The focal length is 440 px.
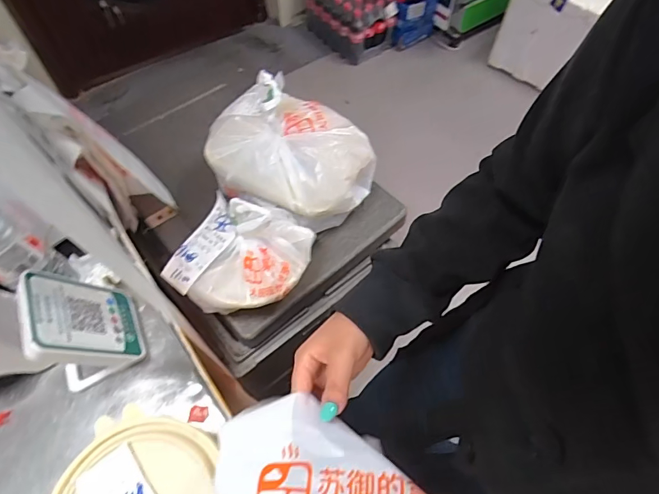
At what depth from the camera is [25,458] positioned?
1.637ft

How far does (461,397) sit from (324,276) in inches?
13.12

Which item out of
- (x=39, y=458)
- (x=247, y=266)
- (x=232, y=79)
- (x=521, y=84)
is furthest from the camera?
(x=521, y=84)

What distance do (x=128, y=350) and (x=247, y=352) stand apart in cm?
22.3

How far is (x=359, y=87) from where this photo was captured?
1856 mm

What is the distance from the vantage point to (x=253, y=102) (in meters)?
0.721

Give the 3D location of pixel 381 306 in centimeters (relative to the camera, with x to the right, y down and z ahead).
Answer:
(4.7, 5.4, 39.9)

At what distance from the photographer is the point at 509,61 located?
5.616ft

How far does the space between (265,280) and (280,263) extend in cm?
3.4

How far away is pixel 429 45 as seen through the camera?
1863mm

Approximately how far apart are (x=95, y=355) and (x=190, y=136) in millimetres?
511

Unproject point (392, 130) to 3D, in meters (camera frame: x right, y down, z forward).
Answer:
(0.271, -0.506, 1.907)

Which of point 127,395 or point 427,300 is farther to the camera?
point 127,395

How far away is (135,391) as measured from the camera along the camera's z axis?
0.532 meters

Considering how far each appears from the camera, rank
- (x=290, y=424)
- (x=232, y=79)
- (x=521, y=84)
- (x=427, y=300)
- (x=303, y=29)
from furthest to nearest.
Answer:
(x=303, y=29), (x=521, y=84), (x=232, y=79), (x=427, y=300), (x=290, y=424)

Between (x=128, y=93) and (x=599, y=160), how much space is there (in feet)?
6.022

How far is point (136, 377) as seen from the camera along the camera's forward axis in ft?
1.765

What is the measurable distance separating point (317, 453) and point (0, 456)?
40.6 centimetres

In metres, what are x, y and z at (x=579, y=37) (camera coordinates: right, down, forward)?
(0.881, -0.742, 1.554)

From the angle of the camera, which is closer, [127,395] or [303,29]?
[127,395]

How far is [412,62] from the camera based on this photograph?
185.8 centimetres

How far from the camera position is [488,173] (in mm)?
415

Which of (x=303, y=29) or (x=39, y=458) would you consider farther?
(x=303, y=29)
